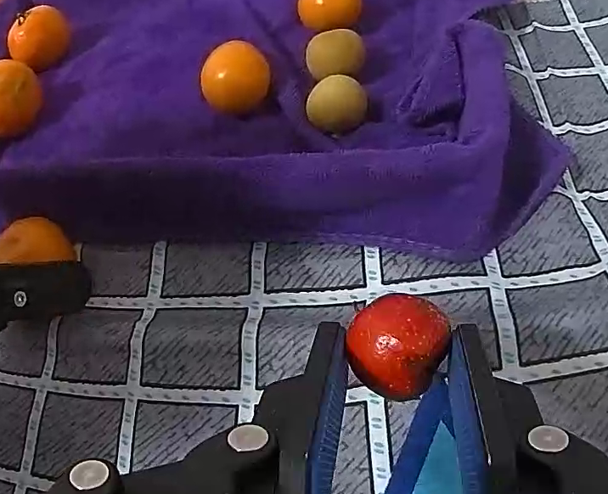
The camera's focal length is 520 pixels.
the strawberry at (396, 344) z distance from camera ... 11 centimetres
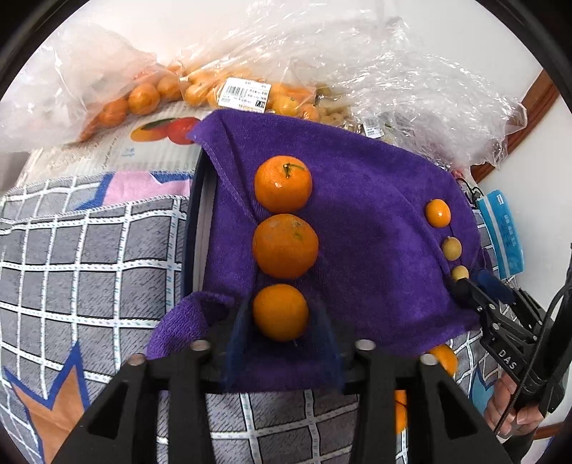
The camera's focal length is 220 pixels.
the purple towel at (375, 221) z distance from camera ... 19 centimetres
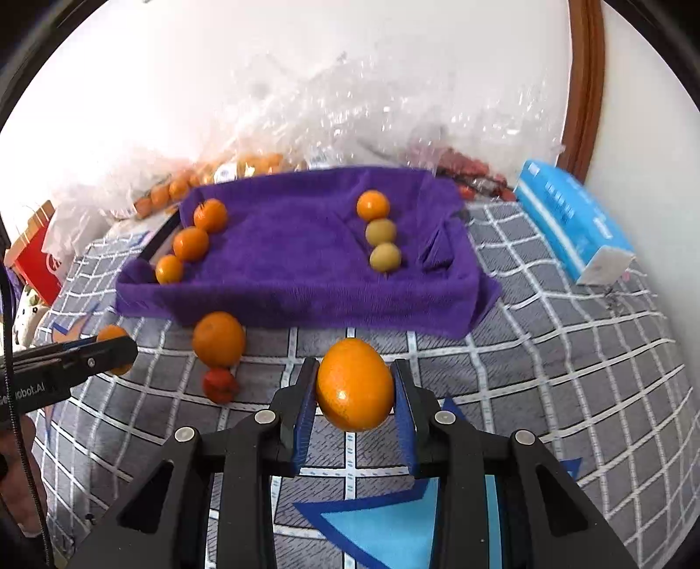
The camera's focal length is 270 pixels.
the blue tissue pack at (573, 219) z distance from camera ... 19 centimetres
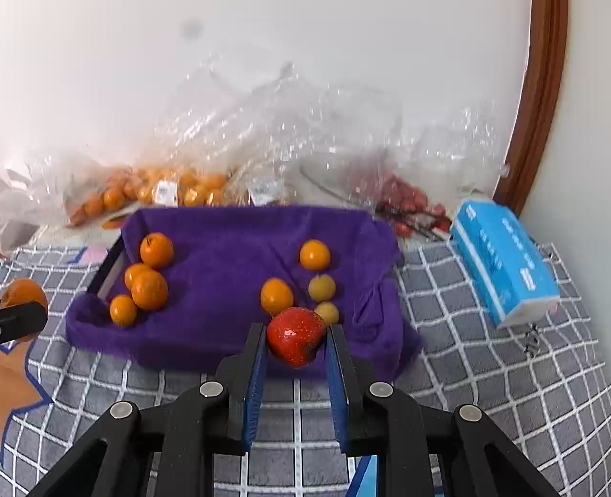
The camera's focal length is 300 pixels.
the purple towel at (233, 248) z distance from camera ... 36 centimetres
